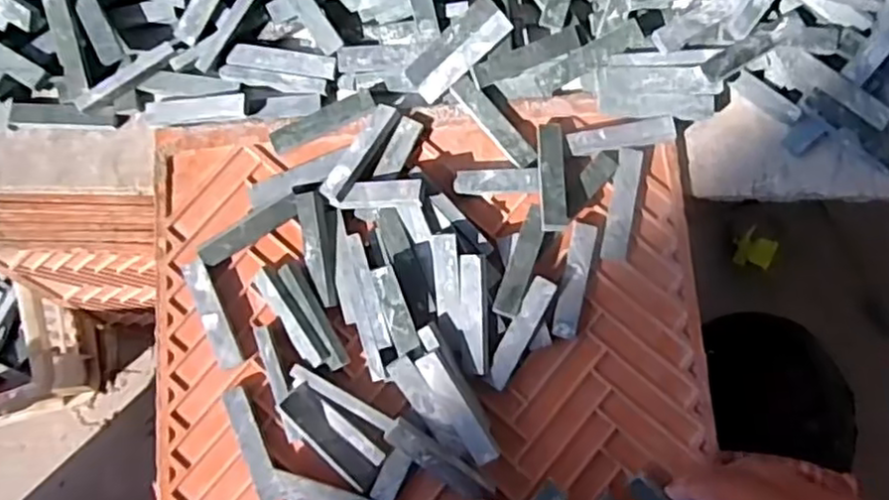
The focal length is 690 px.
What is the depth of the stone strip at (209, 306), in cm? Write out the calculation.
Opposite edges: (190, 263), (234, 367)
True span ≈ 6.2 cm
Apparent span = sqrt((234 - 190)^2 + (367 - 263)^2) = 113 px
Distance from the camera = focal length * true span / apparent span = 690 * 6.2 / 113 = 37.9 cm
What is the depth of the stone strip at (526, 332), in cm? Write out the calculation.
Opposite edges: (550, 280), (493, 386)
True span ≈ 6.4 cm
Apparent span = sqrt((550 - 493)^2 + (386 - 280)^2) = 120 px
Distance from the camera = focal length * true span / apparent span = 690 * 6.4 / 120 = 36.8 cm
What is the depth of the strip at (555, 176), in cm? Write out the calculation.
Opposite edges: (548, 123), (555, 231)
True span ≈ 5.9 cm
Apparent span = sqrt((555 - 548)^2 + (231 - 123)^2) = 108 px
Distance from the camera = focal length * true span / apparent span = 690 * 5.9 / 108 = 37.7 cm
